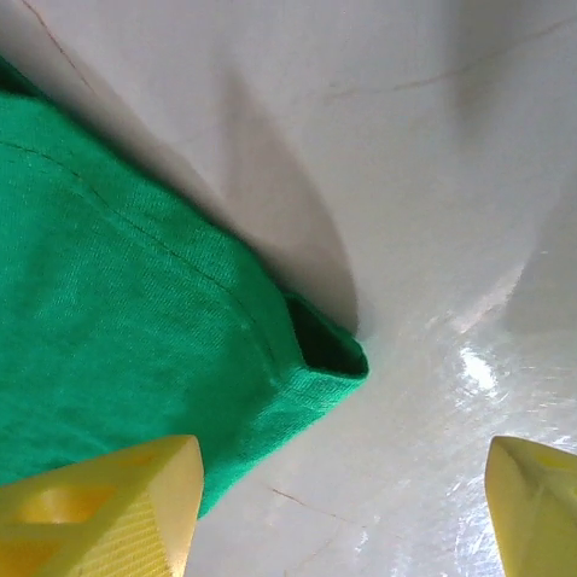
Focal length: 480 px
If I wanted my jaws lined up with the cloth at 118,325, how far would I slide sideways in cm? left 6.1 cm
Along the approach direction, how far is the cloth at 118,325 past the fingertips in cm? 4.0 cm
